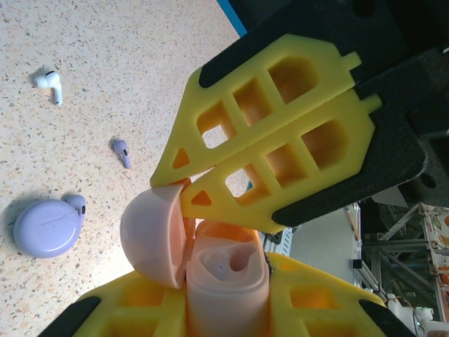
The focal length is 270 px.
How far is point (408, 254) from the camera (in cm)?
312.1
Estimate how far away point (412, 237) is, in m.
3.29
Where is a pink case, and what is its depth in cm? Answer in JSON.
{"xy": [228, 270], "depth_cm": 6.8}
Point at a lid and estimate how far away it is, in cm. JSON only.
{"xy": [151, 235], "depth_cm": 6.4}
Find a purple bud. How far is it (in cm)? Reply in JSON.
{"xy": [76, 205], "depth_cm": 25.3}
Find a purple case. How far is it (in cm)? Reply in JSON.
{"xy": [45, 228], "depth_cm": 22.2}
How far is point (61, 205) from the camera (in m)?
0.23
